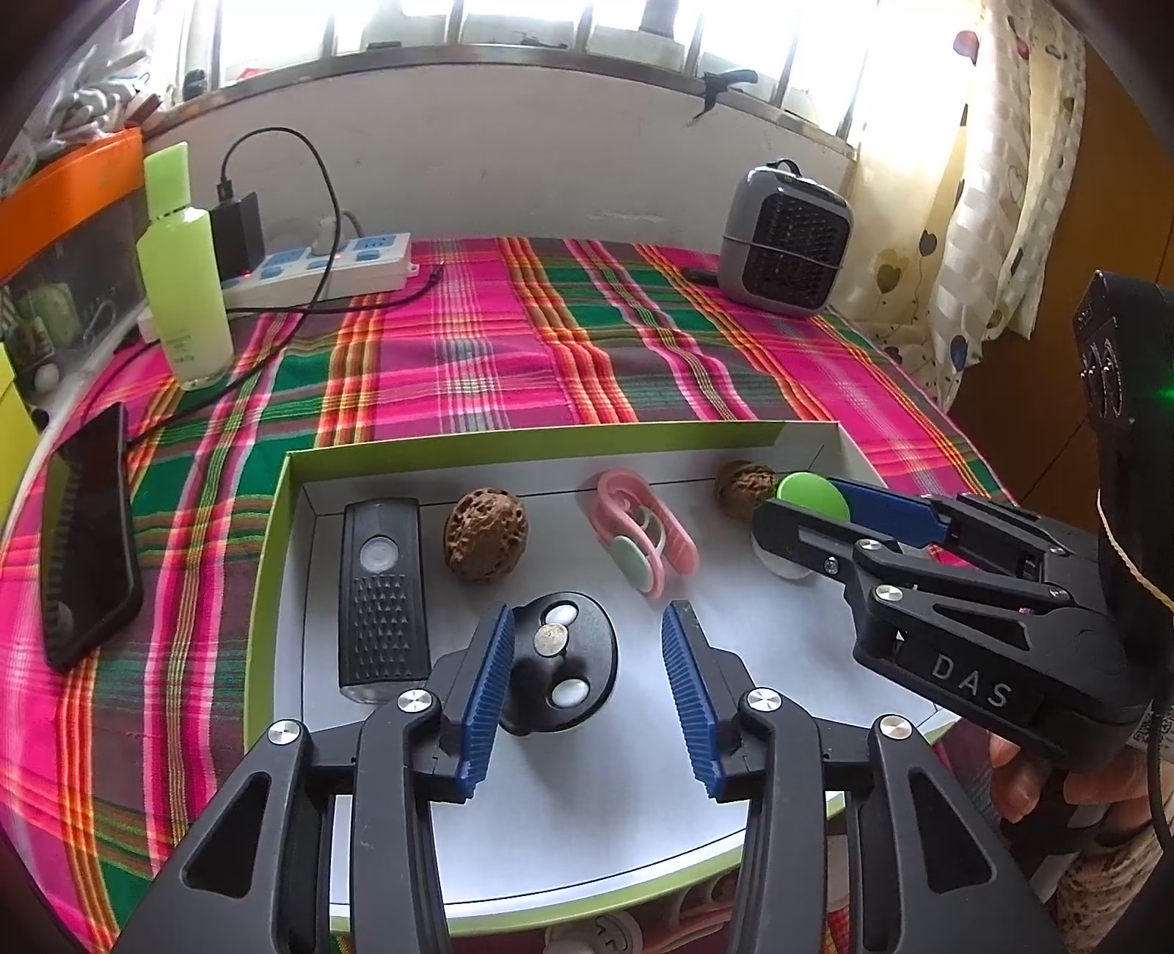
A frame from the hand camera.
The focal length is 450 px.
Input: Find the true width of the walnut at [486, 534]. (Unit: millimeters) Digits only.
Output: 27
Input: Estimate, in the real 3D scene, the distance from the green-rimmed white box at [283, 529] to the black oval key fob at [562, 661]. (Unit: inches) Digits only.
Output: 3.8
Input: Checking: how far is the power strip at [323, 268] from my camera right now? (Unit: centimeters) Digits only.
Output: 26.0
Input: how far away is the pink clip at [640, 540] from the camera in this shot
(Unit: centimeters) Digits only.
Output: 15.4
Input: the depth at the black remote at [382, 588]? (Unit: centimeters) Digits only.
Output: 12.2
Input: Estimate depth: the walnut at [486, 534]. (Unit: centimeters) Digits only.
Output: 13.6
